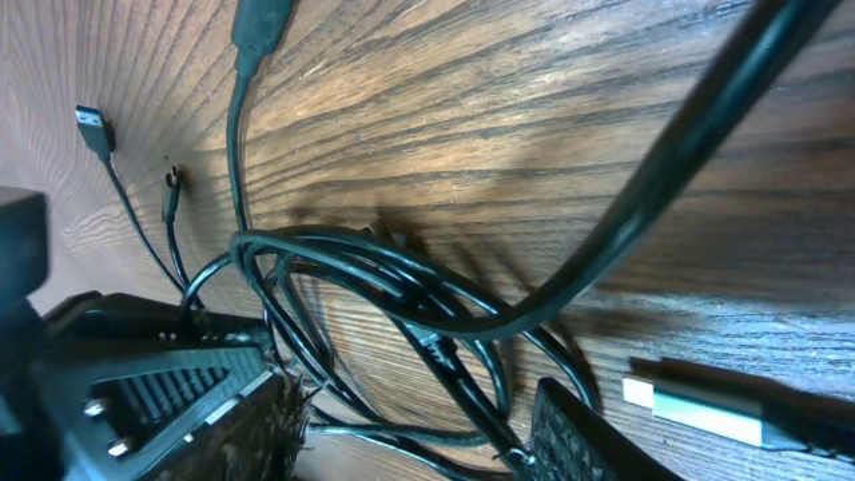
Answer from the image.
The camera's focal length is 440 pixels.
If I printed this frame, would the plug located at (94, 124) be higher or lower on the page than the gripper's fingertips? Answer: higher
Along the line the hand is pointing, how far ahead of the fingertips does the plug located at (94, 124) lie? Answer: approximately 18.8 cm
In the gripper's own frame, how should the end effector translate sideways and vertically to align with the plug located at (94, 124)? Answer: left by 19.8 cm / up by 2.7 cm
